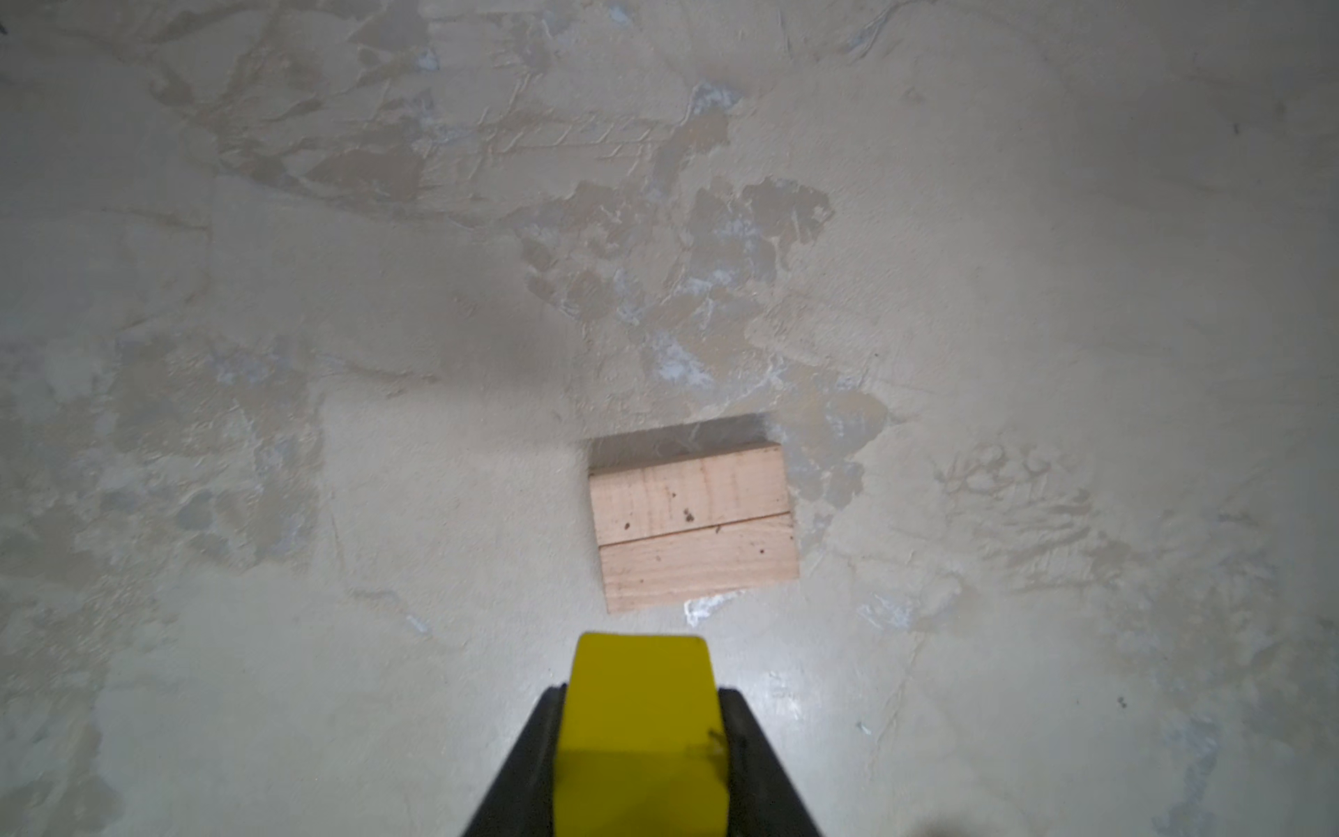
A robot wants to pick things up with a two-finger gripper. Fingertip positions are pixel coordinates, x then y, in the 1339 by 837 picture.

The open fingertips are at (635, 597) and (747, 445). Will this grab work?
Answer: No

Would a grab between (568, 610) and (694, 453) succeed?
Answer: No

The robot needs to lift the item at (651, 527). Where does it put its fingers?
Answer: [[678, 425], [704, 614]]

